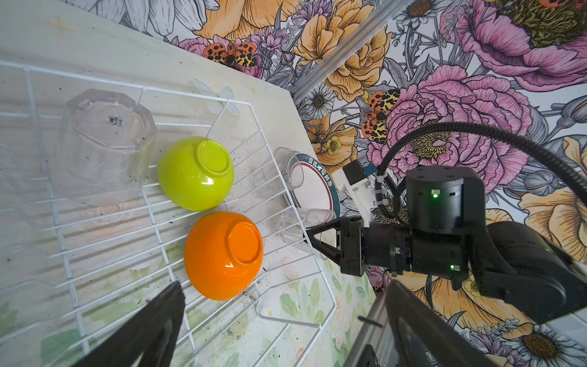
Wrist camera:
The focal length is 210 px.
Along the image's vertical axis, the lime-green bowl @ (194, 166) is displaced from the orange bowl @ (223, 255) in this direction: up.
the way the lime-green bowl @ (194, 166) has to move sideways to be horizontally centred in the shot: right.
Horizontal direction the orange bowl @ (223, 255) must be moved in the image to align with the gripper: right.
